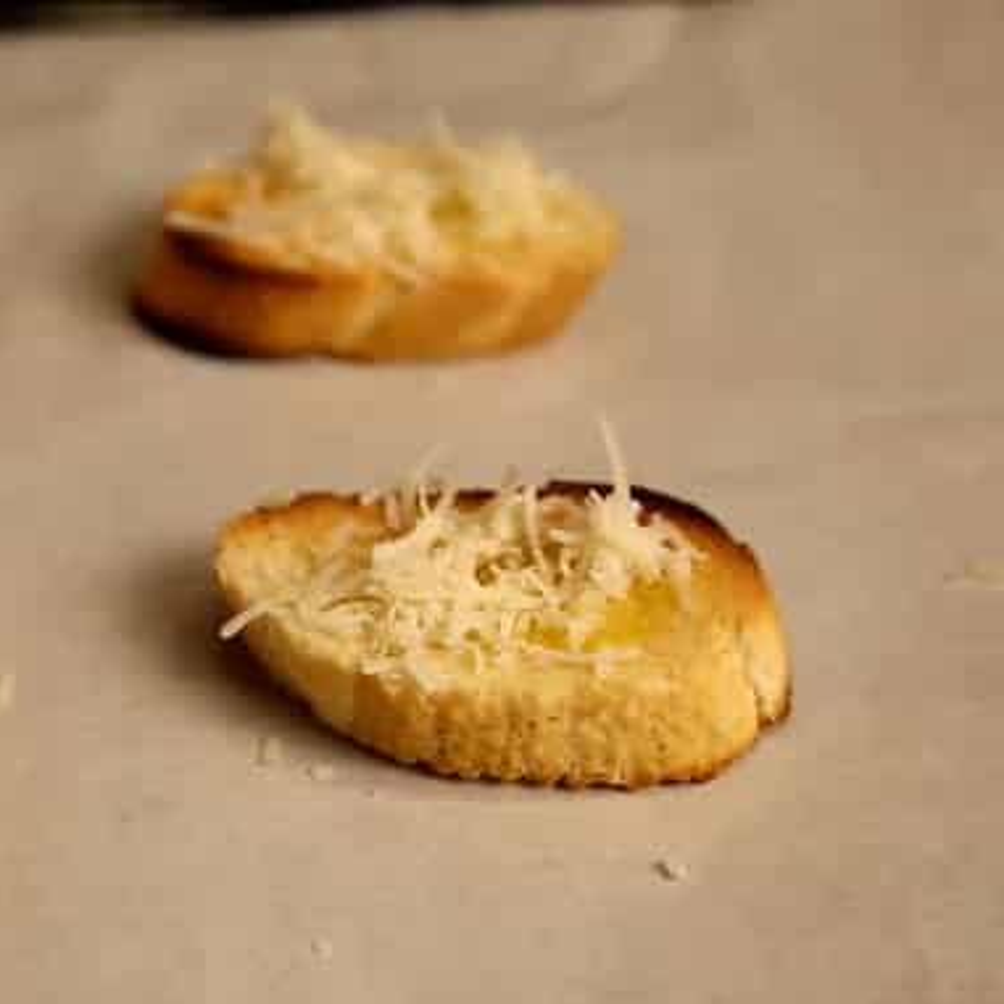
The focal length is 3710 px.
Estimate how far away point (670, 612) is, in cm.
50.9
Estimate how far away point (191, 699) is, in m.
0.522
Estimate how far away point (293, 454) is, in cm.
58.8
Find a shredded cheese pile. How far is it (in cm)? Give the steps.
Location: (486, 578)
Edge pixels: (222, 631), (691, 546)
Size in pixels = sqrt((691 - 222)^2 + (631 - 546)^2) = 477 px
Actual size: about 6.5 cm
Depth = focal length * actual size / size in pixels = 3710 * 6.5 / 477 = 50.6 cm
